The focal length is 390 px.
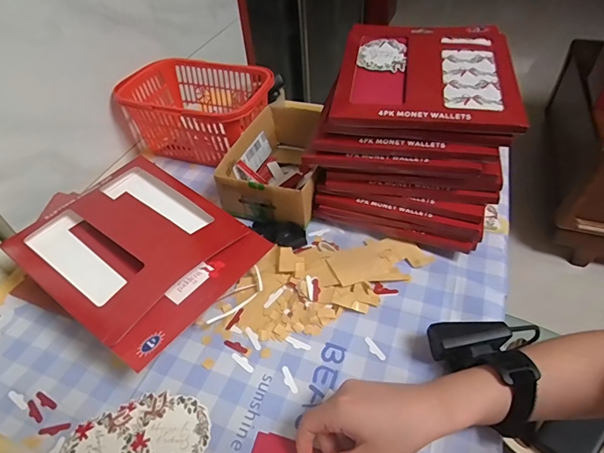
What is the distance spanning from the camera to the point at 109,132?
1.959 ft

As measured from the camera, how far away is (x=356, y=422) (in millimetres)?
300

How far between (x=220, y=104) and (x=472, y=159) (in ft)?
1.452

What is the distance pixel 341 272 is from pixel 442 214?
0.437 ft

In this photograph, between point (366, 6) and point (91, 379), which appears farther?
point (366, 6)

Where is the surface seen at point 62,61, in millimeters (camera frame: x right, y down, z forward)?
(-311, -215, 508)

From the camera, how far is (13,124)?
46.7cm

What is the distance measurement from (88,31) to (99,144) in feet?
0.499

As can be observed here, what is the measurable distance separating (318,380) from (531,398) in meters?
0.181

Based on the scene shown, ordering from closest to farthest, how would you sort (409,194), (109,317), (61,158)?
(109,317), (409,194), (61,158)

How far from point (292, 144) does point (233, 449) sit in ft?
1.410

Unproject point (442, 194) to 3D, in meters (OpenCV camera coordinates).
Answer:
(0.159, -0.036, 0.443)

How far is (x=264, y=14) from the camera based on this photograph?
1.538 m

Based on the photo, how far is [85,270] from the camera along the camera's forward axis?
1.365 ft

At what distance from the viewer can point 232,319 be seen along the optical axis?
17.02 inches

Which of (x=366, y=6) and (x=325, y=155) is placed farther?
(x=366, y=6)

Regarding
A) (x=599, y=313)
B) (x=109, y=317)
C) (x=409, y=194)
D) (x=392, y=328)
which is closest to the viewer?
(x=109, y=317)

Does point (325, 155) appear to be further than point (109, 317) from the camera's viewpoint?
Yes

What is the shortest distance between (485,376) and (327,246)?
0.230 metres

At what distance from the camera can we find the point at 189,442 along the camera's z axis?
35.0cm

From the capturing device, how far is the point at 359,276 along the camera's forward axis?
44.9cm

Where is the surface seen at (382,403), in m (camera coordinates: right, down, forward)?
(0.062, 0.136, 0.304)

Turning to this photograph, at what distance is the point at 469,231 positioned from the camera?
0.441 metres
